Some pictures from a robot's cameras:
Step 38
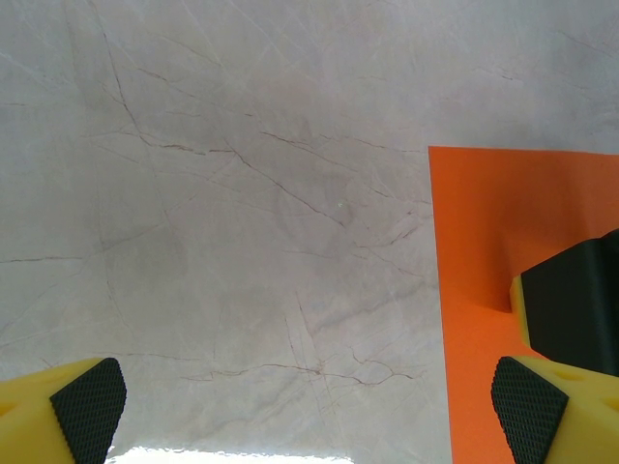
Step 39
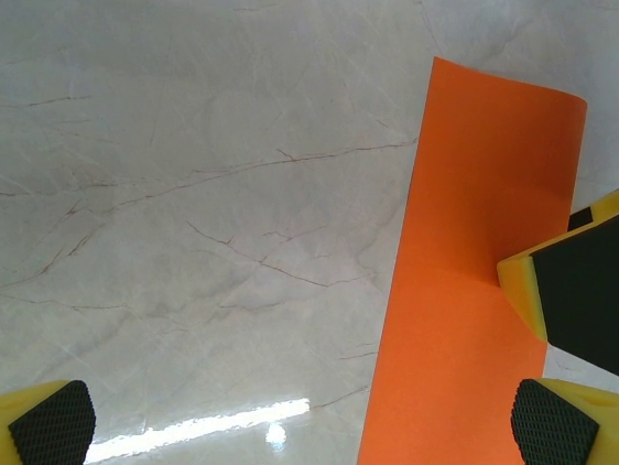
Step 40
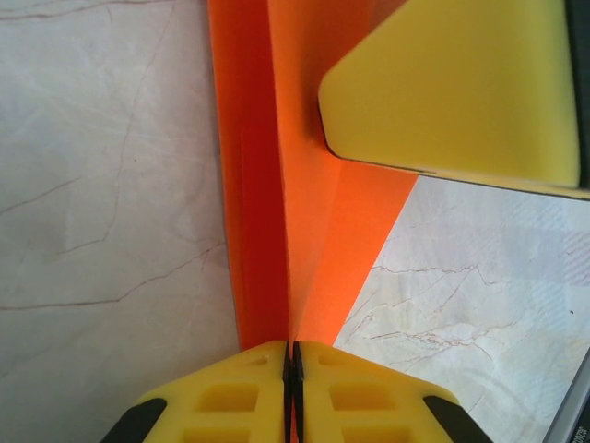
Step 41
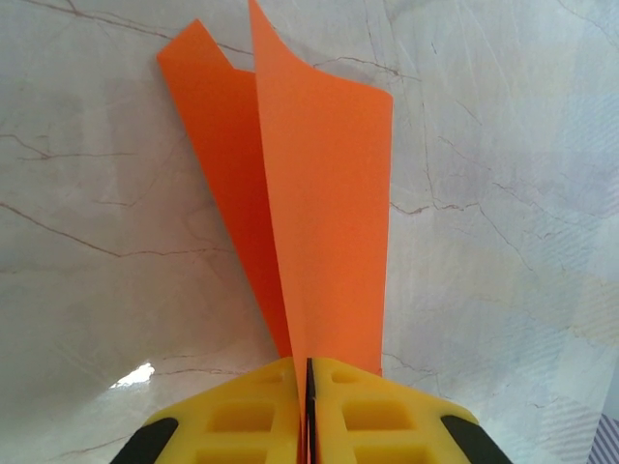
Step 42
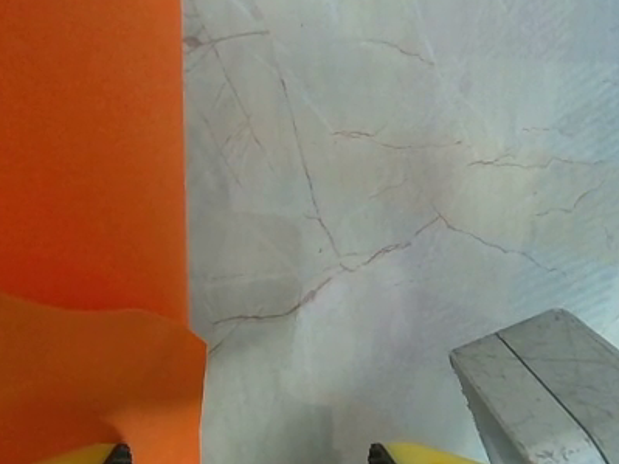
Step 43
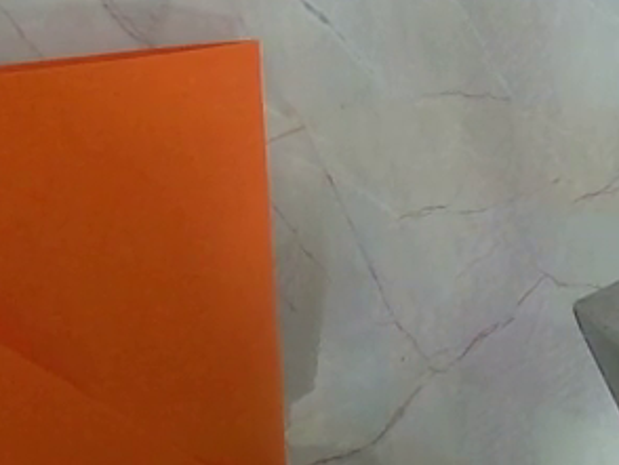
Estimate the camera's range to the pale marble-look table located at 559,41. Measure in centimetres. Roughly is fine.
15
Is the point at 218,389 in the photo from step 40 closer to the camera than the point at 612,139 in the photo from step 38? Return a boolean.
true
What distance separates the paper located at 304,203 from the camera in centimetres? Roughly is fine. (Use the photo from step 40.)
10
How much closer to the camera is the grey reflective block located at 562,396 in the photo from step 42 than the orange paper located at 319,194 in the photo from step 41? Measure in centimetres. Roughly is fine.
2
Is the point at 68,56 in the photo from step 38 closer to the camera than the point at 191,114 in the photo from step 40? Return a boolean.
false
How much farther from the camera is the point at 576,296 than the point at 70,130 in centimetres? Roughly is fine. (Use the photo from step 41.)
23
